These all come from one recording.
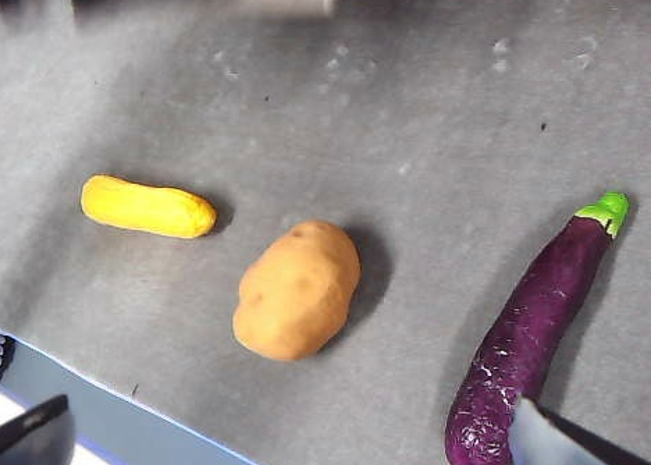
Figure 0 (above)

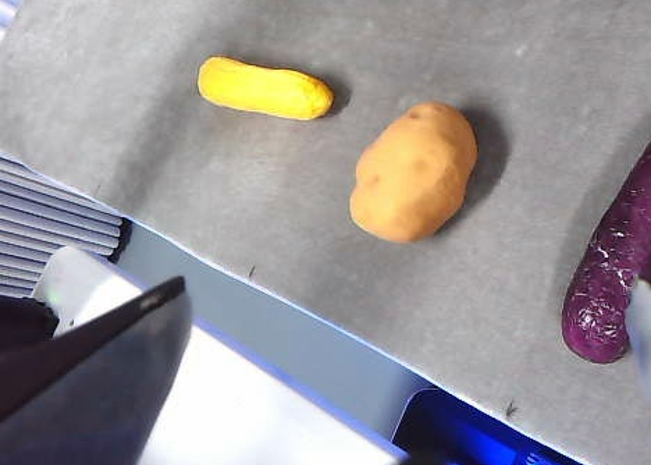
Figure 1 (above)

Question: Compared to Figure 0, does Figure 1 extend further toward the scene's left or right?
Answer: Left.

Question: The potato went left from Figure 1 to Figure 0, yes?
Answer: Yes.

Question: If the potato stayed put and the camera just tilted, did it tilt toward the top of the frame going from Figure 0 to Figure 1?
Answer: No.

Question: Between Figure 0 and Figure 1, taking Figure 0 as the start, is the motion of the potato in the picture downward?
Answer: No.

